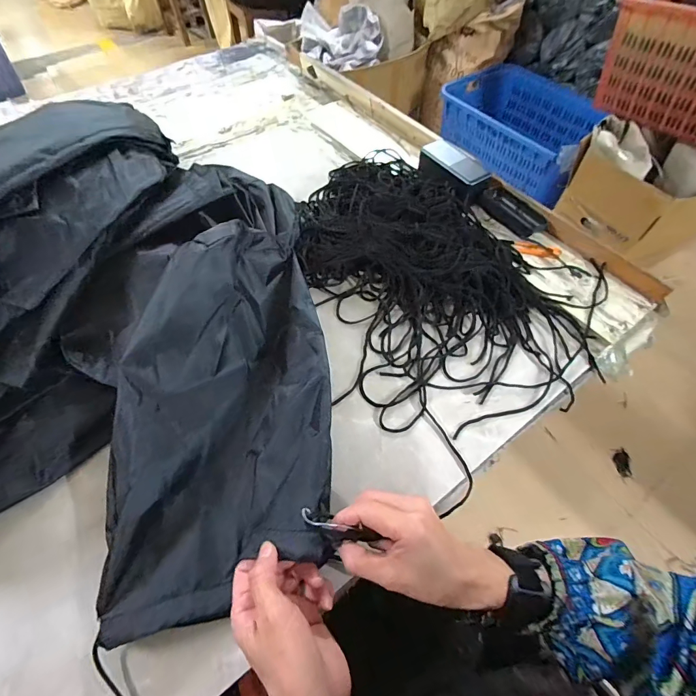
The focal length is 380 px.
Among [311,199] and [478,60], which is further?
[478,60]

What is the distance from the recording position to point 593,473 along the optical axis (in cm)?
110.0

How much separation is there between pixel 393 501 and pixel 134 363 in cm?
29.6

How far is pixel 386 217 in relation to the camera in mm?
573

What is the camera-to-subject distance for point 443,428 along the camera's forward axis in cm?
45.2

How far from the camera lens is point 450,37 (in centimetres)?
160.9

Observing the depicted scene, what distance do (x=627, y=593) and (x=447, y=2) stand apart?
77.53 inches

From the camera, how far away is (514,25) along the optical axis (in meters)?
1.492

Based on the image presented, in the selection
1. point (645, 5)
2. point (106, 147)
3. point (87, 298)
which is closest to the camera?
point (87, 298)

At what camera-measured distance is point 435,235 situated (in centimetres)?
55.4

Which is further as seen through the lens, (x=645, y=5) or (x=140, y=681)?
(x=645, y=5)

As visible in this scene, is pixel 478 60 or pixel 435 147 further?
pixel 478 60

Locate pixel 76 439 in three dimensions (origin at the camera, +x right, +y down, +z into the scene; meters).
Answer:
(-0.313, 0.106, 0.438)

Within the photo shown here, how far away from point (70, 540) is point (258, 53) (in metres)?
1.120

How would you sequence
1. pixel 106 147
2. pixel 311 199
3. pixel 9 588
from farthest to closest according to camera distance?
pixel 311 199
pixel 106 147
pixel 9 588

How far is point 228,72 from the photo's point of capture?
0.939 meters

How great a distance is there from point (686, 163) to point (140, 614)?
166.3cm

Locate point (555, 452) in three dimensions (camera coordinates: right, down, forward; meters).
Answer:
(0.618, 0.312, 1.132)

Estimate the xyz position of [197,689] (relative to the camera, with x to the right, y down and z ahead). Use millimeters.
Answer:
(-132, 298, 333)

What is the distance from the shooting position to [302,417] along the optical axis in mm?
407

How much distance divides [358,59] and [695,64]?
3.703 feet

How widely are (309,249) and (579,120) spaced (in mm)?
1597

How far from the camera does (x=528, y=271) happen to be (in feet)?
1.855
